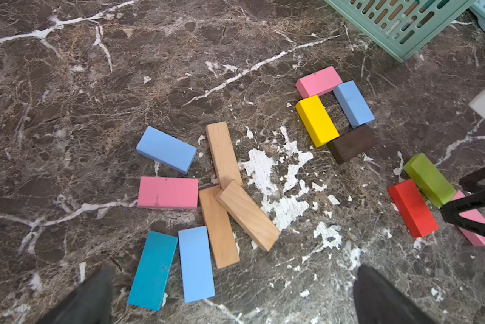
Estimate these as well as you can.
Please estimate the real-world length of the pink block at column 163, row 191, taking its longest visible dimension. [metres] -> about 0.060 metres
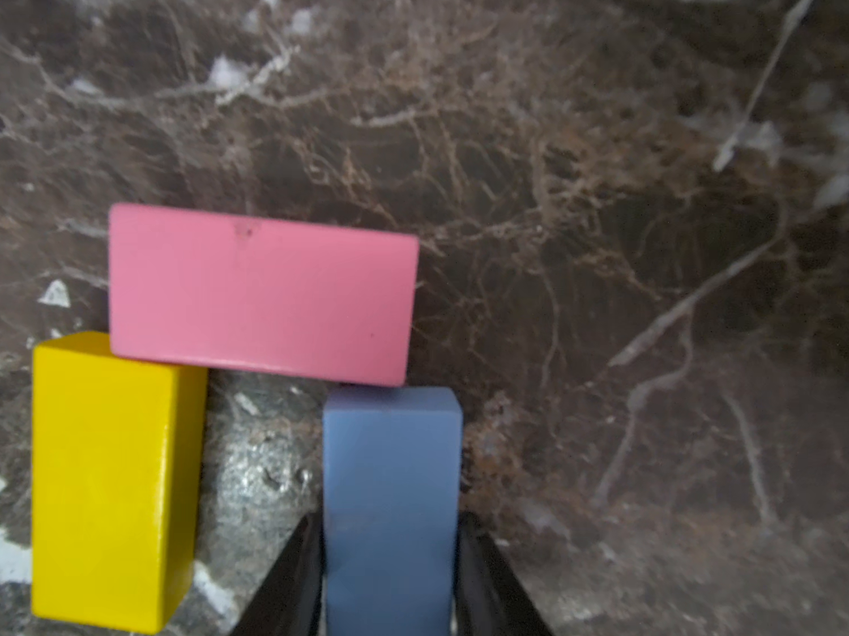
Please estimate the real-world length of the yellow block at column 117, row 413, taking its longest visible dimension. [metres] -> about 0.059 metres
